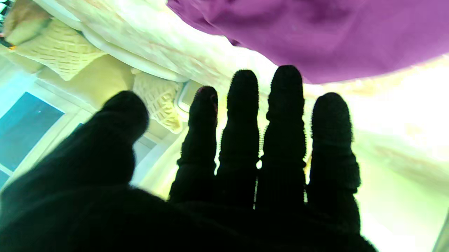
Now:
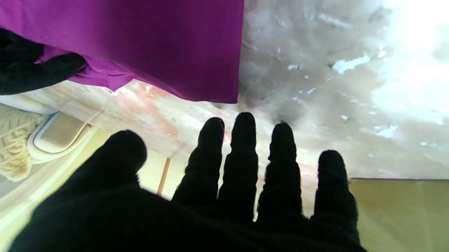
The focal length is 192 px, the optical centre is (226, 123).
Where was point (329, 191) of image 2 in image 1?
on the gripper
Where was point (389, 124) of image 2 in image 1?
out of view
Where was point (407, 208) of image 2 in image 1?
out of view
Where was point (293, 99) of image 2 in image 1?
out of view
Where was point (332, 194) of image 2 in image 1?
on the gripper
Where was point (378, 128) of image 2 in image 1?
out of view
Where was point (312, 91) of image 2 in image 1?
out of view
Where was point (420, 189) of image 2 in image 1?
out of view
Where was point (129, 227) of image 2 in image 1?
on the gripper
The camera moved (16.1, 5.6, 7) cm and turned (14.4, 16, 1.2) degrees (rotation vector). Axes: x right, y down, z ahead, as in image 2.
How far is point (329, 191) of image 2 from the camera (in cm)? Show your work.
Match in image 1: it moves with the camera, so can't triangulate
Depth ≈ 10.1 cm
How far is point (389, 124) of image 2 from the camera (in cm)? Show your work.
Match in image 1: out of view, so can't triangulate
Depth ≈ 11.7 cm
